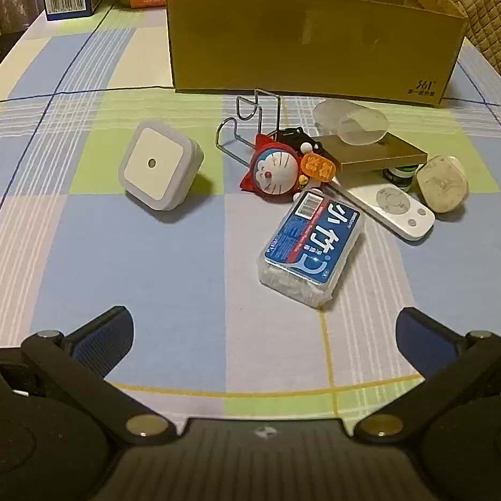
[request] Relative to the white square night light seen at x=161, y=167, how far left/right, up/down and forward/back is the gold flat box seen at x=374, y=154, using the camera's directions? (Unit: metres)
[reply] right 0.180, up 0.015, forward 0.031
[request] The white square night light is the destination. Which way should the open cardboard box seen at x=312, y=44 be pushed: left or right?
[reply] left
[request] Measured against the Doraemon toy, does the white square night light sit left or right in the frame?
[reply] left
